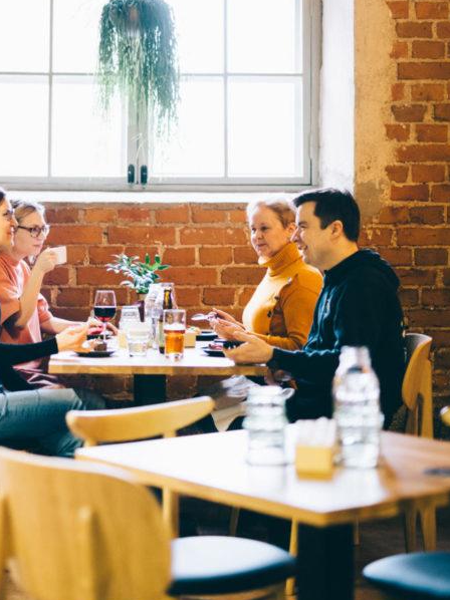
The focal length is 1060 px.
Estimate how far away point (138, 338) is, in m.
3.904
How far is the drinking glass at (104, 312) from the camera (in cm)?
408.6
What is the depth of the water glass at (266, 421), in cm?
230.5
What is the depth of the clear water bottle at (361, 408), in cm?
228.9
